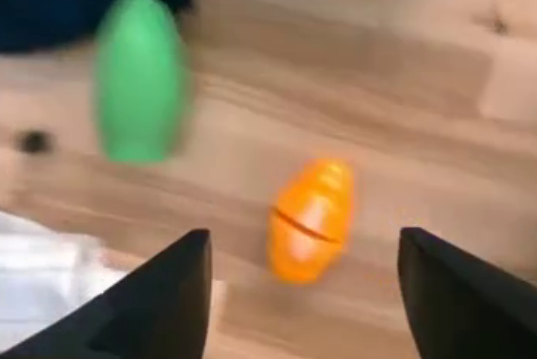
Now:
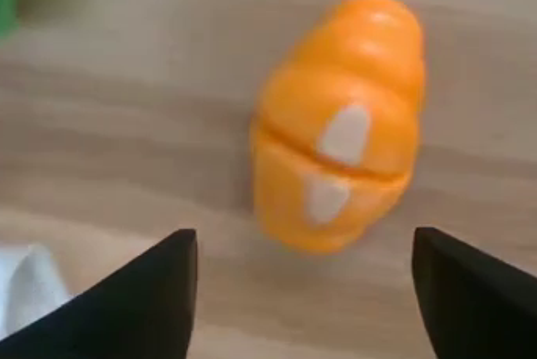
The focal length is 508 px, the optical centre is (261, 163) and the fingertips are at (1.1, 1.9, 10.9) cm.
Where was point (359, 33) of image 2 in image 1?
[317, 173]
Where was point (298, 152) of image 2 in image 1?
[291, 224]
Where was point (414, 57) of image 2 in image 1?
[347, 186]
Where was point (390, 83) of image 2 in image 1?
[336, 196]
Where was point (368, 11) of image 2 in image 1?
[322, 164]
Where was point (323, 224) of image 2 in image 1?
[301, 263]
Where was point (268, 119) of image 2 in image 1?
[277, 207]
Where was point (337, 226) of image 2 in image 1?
[307, 265]
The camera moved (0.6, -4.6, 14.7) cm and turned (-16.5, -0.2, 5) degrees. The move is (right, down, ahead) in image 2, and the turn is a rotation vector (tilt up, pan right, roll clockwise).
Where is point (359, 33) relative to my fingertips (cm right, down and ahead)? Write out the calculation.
Match in image 1: (317, 173)
Lens distortion: small
Without the rotation = (317, 173) rotated by (16.5, 0.2, -5) degrees = (315, 18)
Disparity in x = 315 - 359 = -44 px
Pixels from centre = 315 - 261 = 54 px
Depth = (focal length * move right - pixels from centre * move ahead) / disparity = (508 * 0.6 - 54 * 14.7) / (-44) = (304.8 - 793.8) / (-44) = -489 / (-44) = 11.1 cm
Right of the camera = (x - centre x) * depth / focal length = (359 - 261) * 11.1 / 508 = 2.1 cm
Down from the camera = (y - centre y) * depth / focal length = (33 - 163) * 11.1 / 508 = -2.8 cm
From the fingertips = (right, down, depth) - fingertips = (2.1, -2.8, 11.1) - (1.1, 1.9, 10.9) = (1.0, -4.7, 0.2) cm
Between the fingers? no
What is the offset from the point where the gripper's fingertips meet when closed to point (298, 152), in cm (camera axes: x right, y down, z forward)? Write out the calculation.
Match in image 1: (291, 224)
Lens distortion: small
Without the rotation = (291, 224) rotated by (16.5, 0.2, -5) degrees = (292, 74)
Disparity in y = 74 - 152 = -78 px
Pixels from centre = 74 - 163 = -89 px
Depth = (focal length * move down - pixels from centre * move ahead) / disparity = (508 * (-4.6) - (-89) * 14.7) / (-78) = (-2336.8 - (-1308.3)) / (-78) = -1028.5 / (-78) = 13.2 cm
Right of the camera = (x - centre x) * depth / focal length = (298 - 261) * 13.2 / 508 = 1.0 cm
Down from the camera = (y - centre y) * depth / focal length = (152 - 163) * 13.2 / 508 = -0.3 cm
From the fingertips = (right, down, depth) - fingertips = (1.0, -0.3, 13.2) - (1.1, 1.9, 10.9) = (-0.1, -2.2, 2.3) cm
Between the fingers? no
